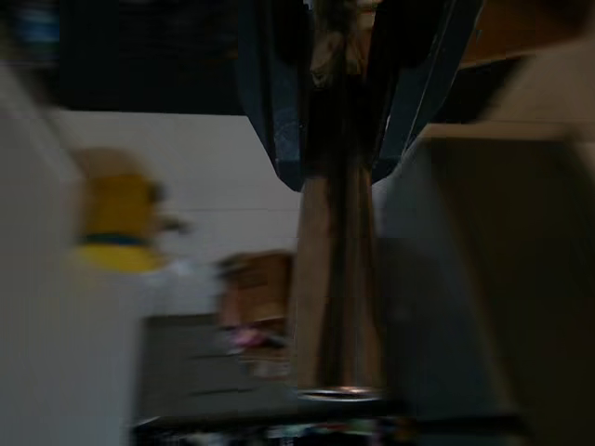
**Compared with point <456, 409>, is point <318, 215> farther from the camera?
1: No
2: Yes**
1

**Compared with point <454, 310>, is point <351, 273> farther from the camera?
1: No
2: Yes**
1

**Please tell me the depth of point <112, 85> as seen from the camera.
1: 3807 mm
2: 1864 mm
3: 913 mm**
3

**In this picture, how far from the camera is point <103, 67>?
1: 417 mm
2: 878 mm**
2

